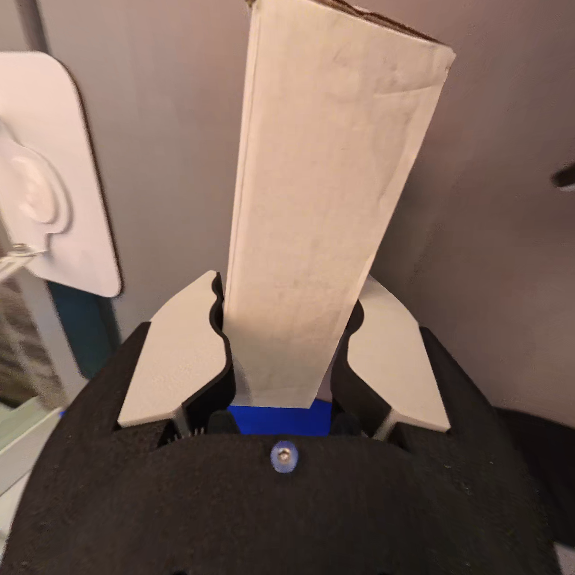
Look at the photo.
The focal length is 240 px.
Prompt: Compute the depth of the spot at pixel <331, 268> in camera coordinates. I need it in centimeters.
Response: 9.0 cm

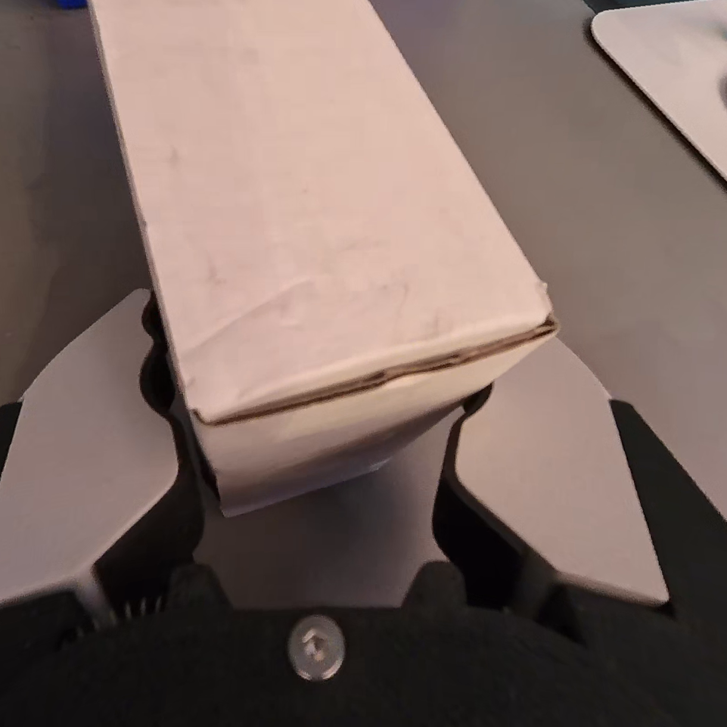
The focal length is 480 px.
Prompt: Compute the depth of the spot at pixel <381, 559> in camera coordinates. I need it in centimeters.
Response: 15.4 cm

